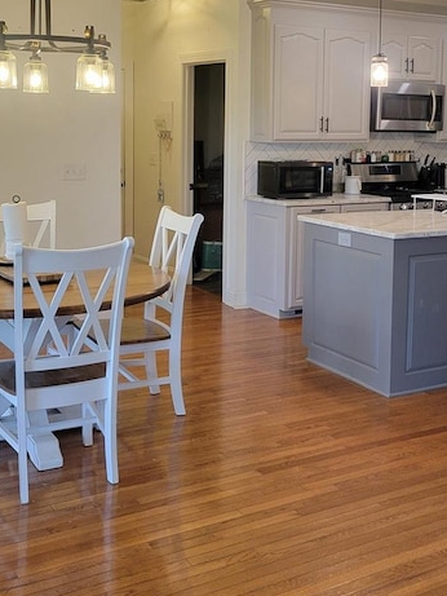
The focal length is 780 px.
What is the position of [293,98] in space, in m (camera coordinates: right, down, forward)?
(0.57, -1.60, 6.15)

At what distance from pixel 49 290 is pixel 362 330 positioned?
6.20ft

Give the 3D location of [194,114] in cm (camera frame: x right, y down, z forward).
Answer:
(-27, -171, 715)

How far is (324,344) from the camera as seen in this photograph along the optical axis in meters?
4.92

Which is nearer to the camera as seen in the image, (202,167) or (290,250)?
(290,250)

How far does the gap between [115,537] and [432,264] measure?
7.61ft

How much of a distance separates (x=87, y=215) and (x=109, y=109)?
0.80 m

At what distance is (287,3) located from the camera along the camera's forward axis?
19.3 ft

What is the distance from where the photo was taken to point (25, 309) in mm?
3159

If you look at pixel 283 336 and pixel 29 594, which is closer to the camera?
pixel 29 594

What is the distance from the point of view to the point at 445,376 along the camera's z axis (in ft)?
15.0

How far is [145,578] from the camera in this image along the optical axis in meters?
2.71

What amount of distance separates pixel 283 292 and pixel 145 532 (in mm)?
3323

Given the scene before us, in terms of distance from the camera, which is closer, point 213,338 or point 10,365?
point 10,365

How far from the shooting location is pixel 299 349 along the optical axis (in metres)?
5.34

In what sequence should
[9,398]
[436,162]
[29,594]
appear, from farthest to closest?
[436,162], [9,398], [29,594]

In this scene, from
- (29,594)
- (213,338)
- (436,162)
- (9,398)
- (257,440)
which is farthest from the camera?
(436,162)

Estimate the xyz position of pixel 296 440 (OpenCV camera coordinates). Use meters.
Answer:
(0.35, 0.67, 3.84)

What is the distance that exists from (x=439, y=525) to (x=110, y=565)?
1.22 m

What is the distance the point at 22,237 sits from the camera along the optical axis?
3.65 meters

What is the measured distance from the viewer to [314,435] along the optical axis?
12.8 ft

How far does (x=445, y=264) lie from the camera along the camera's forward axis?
4.38m

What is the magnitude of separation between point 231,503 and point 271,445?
611 mm
